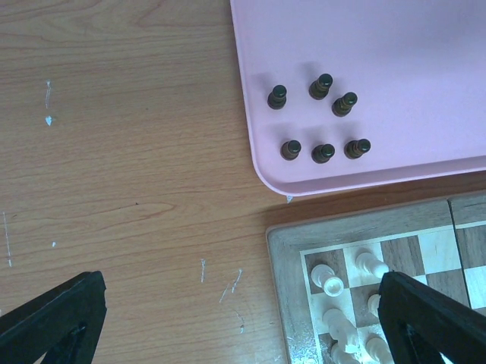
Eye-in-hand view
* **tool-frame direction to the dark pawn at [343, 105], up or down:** up
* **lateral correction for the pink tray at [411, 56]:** right
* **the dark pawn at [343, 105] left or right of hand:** right
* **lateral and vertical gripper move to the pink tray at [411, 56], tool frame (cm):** 14.7 to the right / 6.4 up
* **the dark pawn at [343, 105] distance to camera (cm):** 23.8
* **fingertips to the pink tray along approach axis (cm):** 20.9
